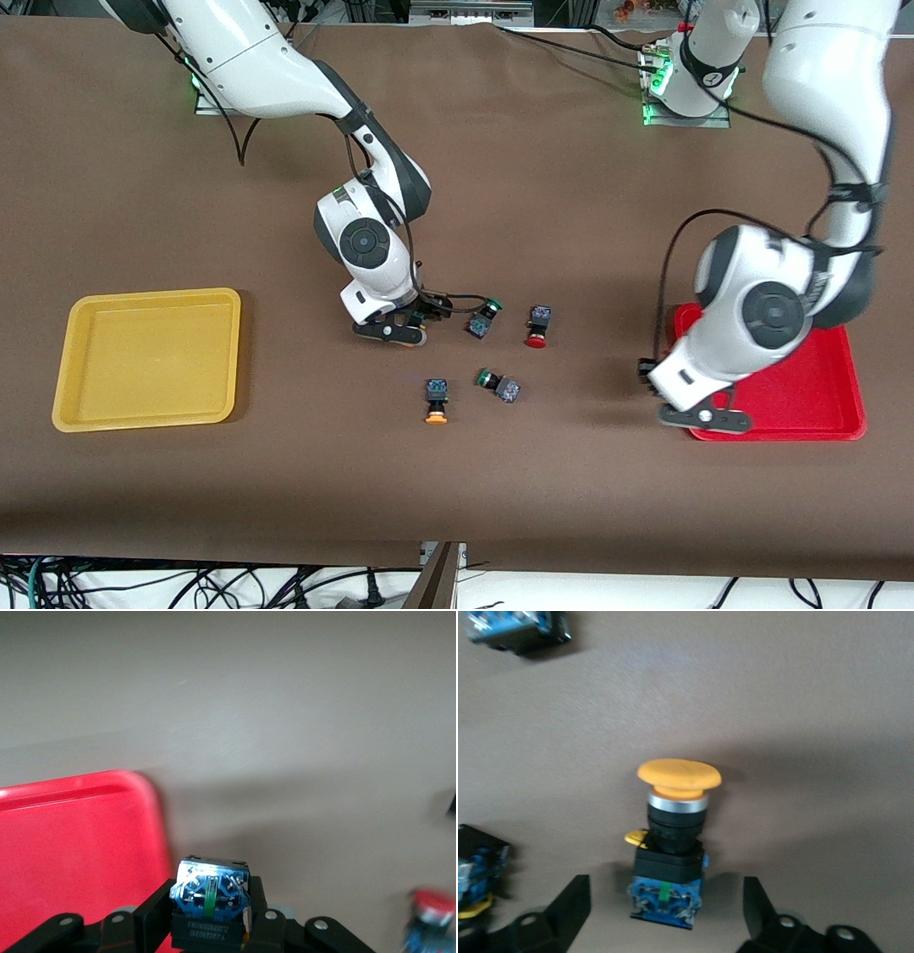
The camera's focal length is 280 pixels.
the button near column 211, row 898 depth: 127 millimeters.
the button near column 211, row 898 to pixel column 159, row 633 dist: 278 millimeters.
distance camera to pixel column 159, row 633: 297 millimeters.
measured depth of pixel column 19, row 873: 321 millimeters.
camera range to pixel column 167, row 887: 144 millimeters.
